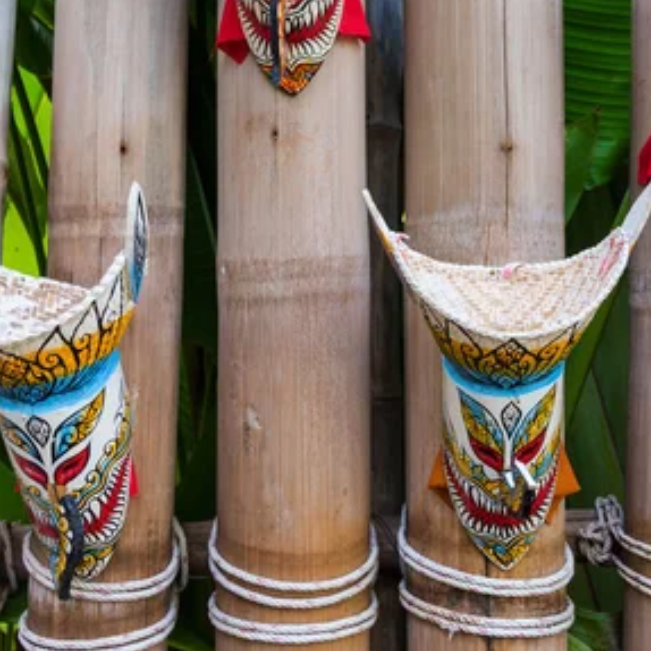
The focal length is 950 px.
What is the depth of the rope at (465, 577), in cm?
69.0
